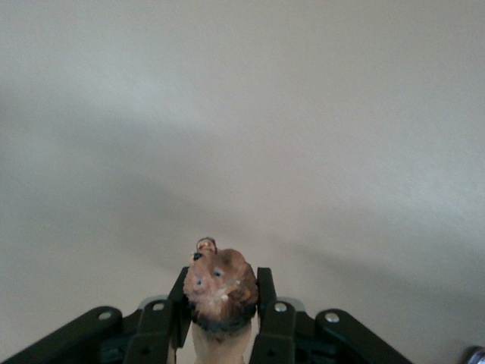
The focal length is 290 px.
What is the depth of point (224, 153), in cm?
29.5
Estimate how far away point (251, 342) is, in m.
0.246
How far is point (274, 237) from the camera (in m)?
0.296
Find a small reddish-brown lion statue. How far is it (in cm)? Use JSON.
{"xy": [220, 291], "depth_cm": 11.9}
